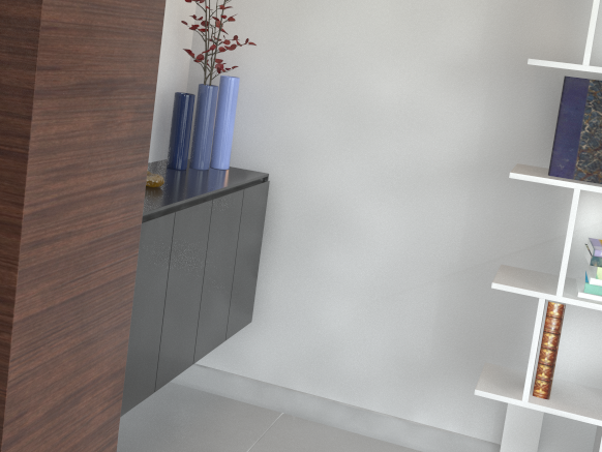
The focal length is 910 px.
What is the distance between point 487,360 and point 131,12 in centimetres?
190

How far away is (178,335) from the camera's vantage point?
9.43 ft

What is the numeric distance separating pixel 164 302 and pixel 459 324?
1167 mm

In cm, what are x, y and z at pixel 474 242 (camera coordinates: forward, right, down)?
(330, 61, 5)

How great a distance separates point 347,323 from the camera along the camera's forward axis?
11.4 ft

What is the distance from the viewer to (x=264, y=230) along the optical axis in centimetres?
353

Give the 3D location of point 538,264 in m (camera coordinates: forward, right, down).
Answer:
(3.25, 0.82, 0.13)

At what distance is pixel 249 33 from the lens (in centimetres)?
342

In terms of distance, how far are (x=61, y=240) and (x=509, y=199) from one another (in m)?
1.76

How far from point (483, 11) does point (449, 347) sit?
120cm

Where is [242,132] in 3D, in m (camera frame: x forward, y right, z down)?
(3.49, -0.22, -0.36)

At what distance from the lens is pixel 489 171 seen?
324cm

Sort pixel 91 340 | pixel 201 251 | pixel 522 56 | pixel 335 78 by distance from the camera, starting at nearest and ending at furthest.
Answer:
pixel 91 340 → pixel 201 251 → pixel 522 56 → pixel 335 78

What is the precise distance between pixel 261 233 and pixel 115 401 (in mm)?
1182

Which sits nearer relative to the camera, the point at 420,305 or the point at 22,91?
the point at 22,91

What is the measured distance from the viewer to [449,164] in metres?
3.28

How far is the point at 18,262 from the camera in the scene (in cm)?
186

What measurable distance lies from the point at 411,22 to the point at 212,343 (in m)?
1.33

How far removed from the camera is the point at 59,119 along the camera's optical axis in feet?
6.22

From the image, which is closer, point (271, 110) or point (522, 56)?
point (522, 56)

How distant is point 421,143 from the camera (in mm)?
3297

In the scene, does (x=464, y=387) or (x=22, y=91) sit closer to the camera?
(x=22, y=91)

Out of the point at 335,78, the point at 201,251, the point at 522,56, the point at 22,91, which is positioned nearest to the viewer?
the point at 22,91
